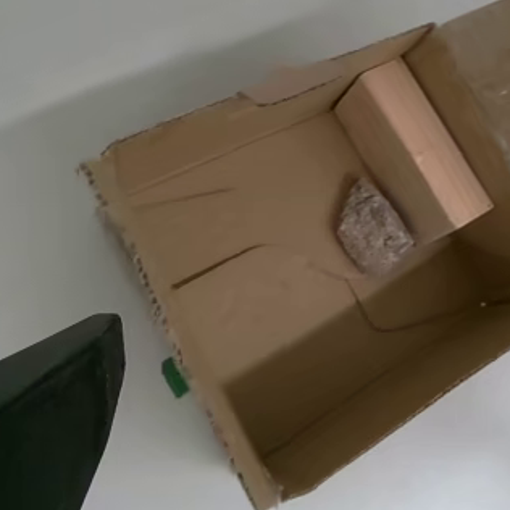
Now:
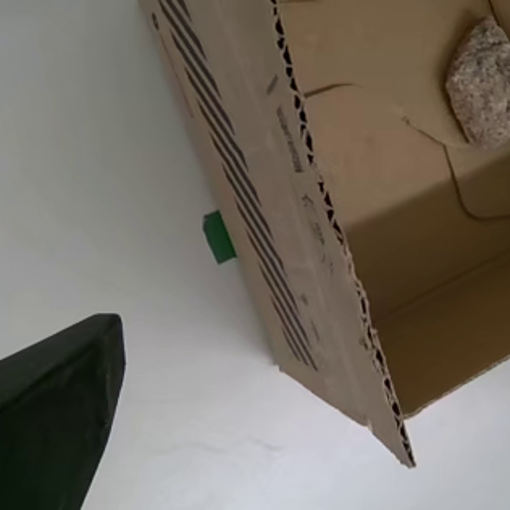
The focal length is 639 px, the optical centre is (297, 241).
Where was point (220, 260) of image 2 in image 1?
[178, 395]
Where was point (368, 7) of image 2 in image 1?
[269, 186]
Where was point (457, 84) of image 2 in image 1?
[345, 232]
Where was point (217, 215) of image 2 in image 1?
[170, 360]
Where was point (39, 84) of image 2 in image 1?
[29, 285]
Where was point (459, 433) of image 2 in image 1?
out of view
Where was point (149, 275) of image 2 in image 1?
[123, 414]
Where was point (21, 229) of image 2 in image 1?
hidden
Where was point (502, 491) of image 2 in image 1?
out of view
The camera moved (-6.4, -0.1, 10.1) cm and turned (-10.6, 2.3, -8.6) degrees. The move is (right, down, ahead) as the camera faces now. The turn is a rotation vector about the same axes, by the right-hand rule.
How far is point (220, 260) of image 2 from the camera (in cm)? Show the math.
In image 1: (178, 395)
Lens distortion: small
With the camera's turn undone = (178, 395) rotated by (10.6, -2.3, 8.6) degrees = (142, 254)
Parallax in x = 142 - 220 = -78 px
Pixels from centre = 142 - 297 = -155 px
Depth = (focal length × move right - pixels from centre × move ahead) / parallax = (639 × (-6.4) - (-155) × 10.1) / (-78) = (-4089.6 - (-1565.5)) / (-78) = -2524.1 / (-78) = 32.4 cm
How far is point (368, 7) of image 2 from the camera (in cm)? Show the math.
In image 1: (269, 186)
Lens distortion: small
With the camera's turn undone = (269, 186) rotated by (10.6, -2.3, 8.6) degrees = (260, 58)
Parallax in x = 260 - 368 = -108 px
Pixels from centre = 260 - 297 = -37 px
Depth = (focal length × move right - pixels from centre × move ahead) / parallax = (639 × (-6.4) - (-37) × 10.1) / (-108) = (-4089.6 - (-373.7)) / (-108) = -3715.9 / (-108) = 34.4 cm
